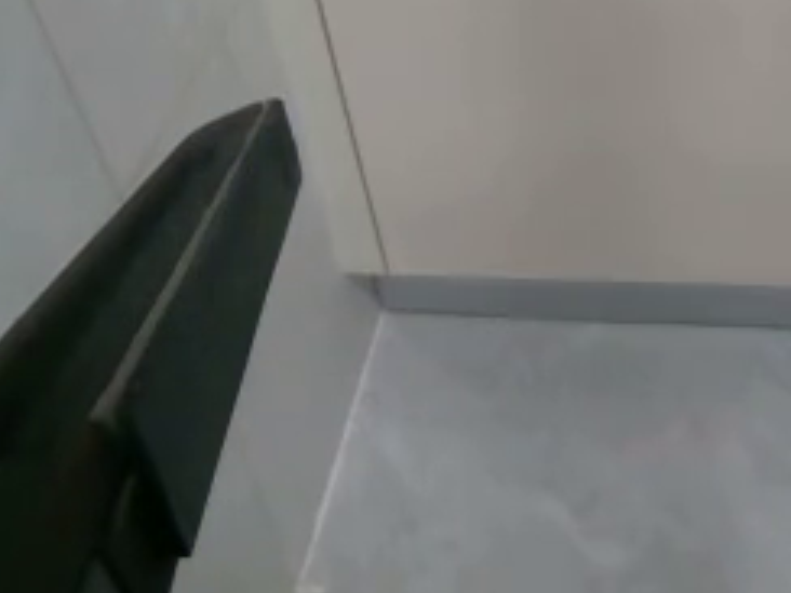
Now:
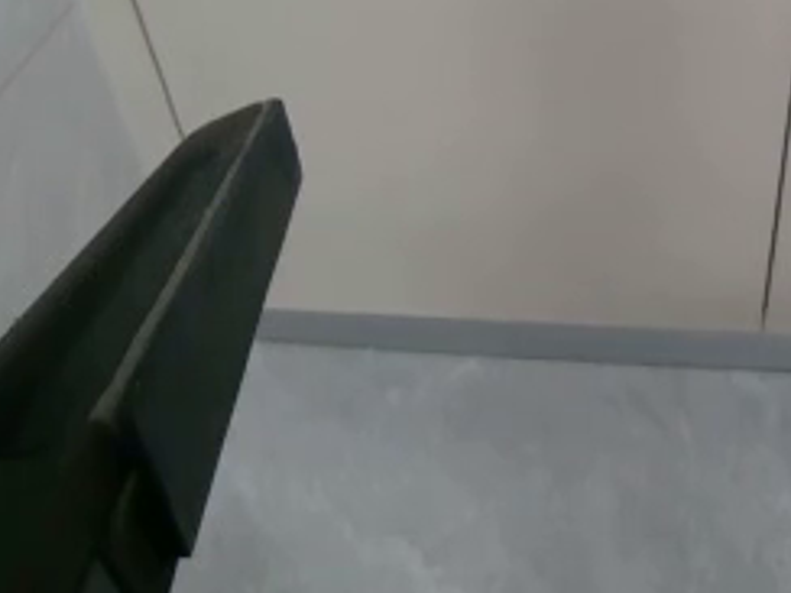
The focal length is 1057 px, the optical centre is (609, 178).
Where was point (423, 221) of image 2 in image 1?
[572, 184]
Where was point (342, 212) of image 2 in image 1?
[494, 176]
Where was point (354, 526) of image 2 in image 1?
[500, 482]
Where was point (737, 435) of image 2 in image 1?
out of view
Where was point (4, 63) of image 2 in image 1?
[209, 29]
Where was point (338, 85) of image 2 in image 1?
[503, 51]
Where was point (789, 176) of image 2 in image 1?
out of view
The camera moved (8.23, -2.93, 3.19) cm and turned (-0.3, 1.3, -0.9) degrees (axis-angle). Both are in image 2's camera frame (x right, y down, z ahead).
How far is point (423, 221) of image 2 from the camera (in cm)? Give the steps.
Same point in image 1: (572, 184)
Lens distortion: small
Corrected for the turn = (572, 184) rotated by (0.3, -1.3, 0.9) degrees = (548, 178)
Parallax in x = 548 − 423 = 125 px
Pixels from centre = 548 − 609 = -61 px
Depth = (focal length × move right − pixels from centre × move ahead) / parallax = (1057 × 8.23 − (-61) × 3.19) / 125 = (8699.11 − (-194.59)) / 125 = 8893.7 / 125 = 71.1 cm
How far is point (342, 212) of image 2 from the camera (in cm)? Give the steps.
Same point in image 1: (494, 176)
Lens distortion: small
Corrected for the turn = (494, 176) rotated by (0.3, -1.3, 0.9) degrees = (470, 168)
Parallax in x = 470 − 342 = 128 px
Pixels from centre = 470 − 609 = -139 px
Depth = (focal length × move right − pixels from centre × move ahead) / parallax = (1057 × 8.23 − (-139) × 3.19) / 128 = (8699.11 − (-443.41)) / 128 = 9142.52 / 128 = 71.4 cm
